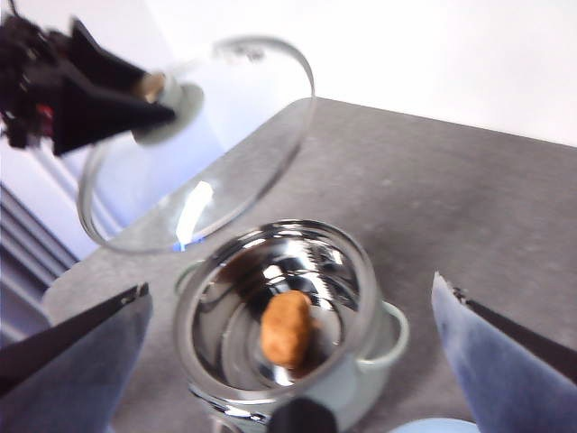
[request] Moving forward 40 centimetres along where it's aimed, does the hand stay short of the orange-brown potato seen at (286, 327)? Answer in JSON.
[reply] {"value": false}
